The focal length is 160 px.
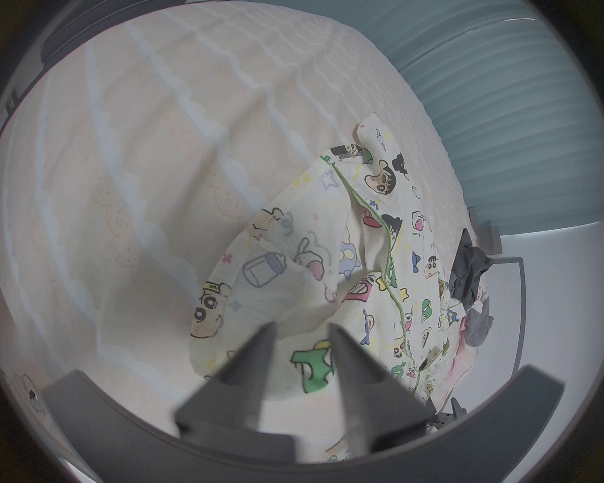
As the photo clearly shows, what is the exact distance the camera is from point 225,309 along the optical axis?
0.102 metres

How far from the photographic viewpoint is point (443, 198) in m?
0.422

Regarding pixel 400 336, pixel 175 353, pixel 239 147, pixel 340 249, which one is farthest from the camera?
pixel 400 336

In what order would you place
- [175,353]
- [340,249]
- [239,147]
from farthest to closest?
1. [340,249]
2. [239,147]
3. [175,353]

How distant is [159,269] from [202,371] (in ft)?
0.260

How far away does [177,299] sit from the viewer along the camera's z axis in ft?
0.291

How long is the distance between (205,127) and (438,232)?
0.506 meters

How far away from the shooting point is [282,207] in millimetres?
135

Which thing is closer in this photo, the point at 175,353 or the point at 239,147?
the point at 175,353

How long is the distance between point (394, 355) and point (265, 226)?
0.838 ft

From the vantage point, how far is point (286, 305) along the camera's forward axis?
0.124m

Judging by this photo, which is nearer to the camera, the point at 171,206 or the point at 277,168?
the point at 171,206

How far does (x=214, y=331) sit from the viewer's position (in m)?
0.096

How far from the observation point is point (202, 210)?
10.3cm

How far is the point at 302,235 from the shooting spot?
142mm

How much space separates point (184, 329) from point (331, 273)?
126mm

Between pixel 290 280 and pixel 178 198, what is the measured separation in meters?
0.104

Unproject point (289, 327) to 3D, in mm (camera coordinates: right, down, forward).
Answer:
(-9, 68, 120)

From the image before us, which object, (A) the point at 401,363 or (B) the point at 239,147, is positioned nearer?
(B) the point at 239,147

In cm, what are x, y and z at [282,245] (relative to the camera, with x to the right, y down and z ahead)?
(-1.6, 0.3, 13.1)

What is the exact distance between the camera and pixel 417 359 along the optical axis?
22.3 centimetres

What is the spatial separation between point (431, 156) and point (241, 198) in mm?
644

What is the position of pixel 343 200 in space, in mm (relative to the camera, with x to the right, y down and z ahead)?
(46, -44, 170)
